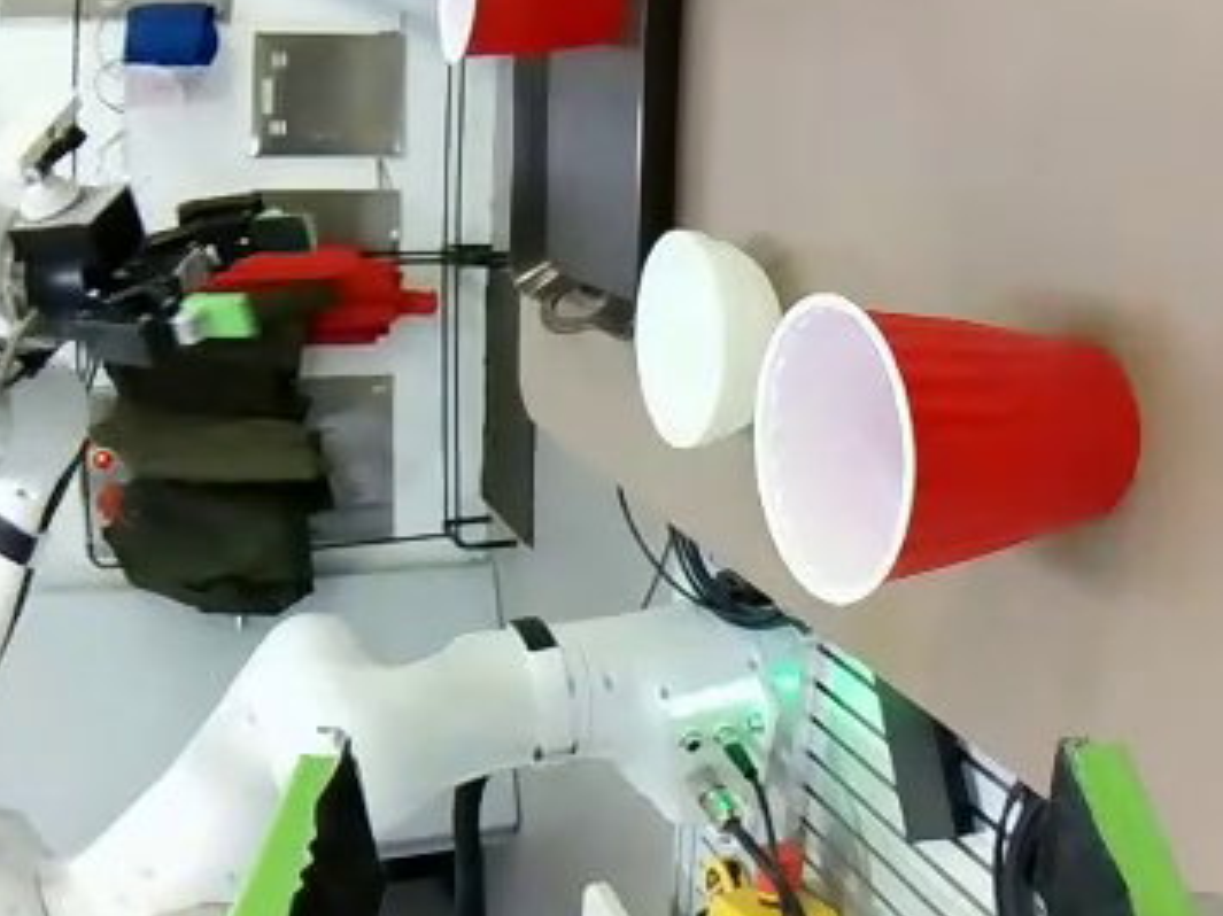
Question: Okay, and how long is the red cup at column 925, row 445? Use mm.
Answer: I'd say 128 mm.

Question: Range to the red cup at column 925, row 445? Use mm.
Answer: Looks like 350 mm.

